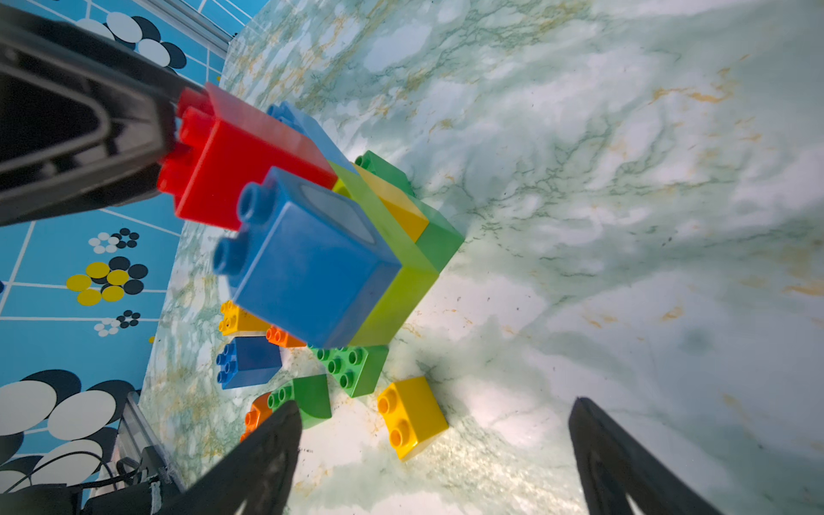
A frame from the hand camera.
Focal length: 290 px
Prompt: left or right for the small green brick at <353, 365>
Response: left

Prompt: Tell the distance of the fingers tips to the small blue brick at <310, 265>. (in centimeters) Leave out the unit.
Response: 6.1

Prompt: How deep is the small green brick at <353, 365> relative to the fingertips, in the gripper's pointing direction in centimeters? Leave out the unit.
Response: 7.5

